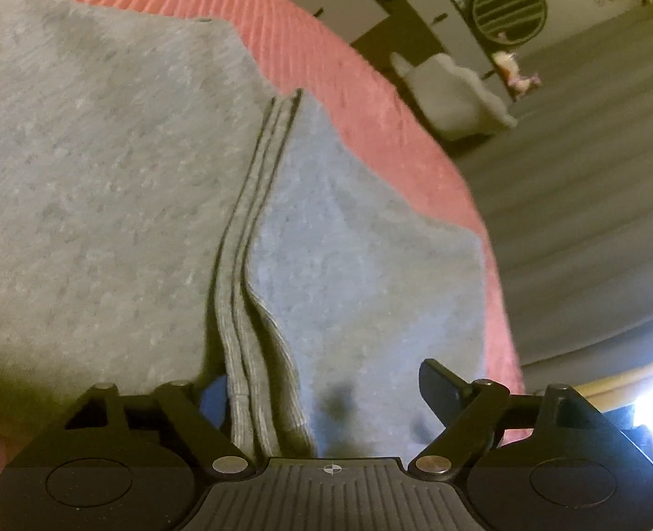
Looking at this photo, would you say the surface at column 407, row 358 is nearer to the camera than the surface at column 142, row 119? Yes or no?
no
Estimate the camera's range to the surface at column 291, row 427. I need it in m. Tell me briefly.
The depth is 0.138 meters.
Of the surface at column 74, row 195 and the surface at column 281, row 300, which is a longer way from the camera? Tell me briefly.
I think the surface at column 281, row 300.
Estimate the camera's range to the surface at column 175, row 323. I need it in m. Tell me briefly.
Looks like 0.149 meters.
